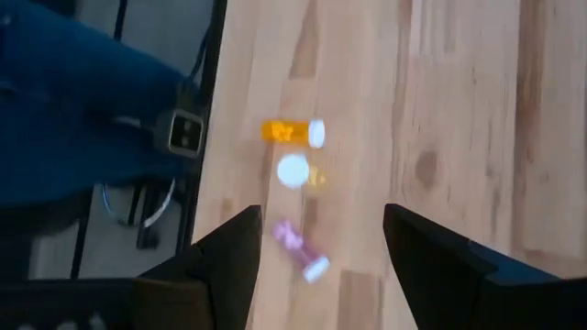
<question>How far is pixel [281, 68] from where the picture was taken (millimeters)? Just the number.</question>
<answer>332</answer>
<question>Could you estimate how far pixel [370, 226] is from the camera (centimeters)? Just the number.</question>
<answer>27.2</answer>
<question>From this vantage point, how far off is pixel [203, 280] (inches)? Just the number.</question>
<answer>2.2</answer>
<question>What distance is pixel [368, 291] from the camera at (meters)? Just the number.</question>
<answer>0.266</answer>
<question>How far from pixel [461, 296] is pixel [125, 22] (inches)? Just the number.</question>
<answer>84.0</answer>
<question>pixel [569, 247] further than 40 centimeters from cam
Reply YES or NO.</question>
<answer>NO</answer>
